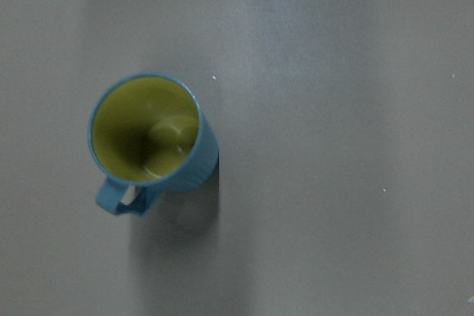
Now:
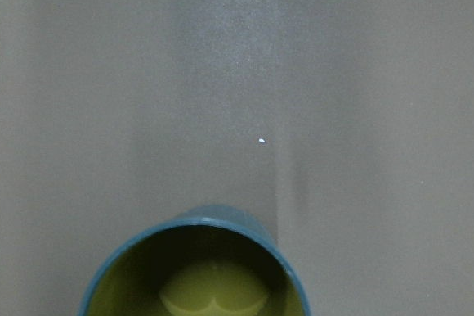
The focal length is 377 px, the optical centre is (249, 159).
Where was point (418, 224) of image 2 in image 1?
[320, 149]
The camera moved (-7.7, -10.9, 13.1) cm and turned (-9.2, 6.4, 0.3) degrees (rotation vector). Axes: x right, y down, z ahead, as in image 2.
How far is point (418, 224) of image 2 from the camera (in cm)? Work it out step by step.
Match in image 1: (320, 149)
Lens distortion: small
With the camera's turn undone = (320, 149) rotated by (9.2, -6.4, -0.3) degrees = (278, 88)
Parallax in x = 278 - 418 = -140 px
Pixels from centre = 278 - 249 = 29 px
Depth = (focal length * move right - pixels from centre * move ahead) / parallax = (377 * (-7.7) - 29 * 13.1) / (-140) = (-2902.9 - 379.9) / (-140) = -3282.8 / (-140) = 23.4 cm
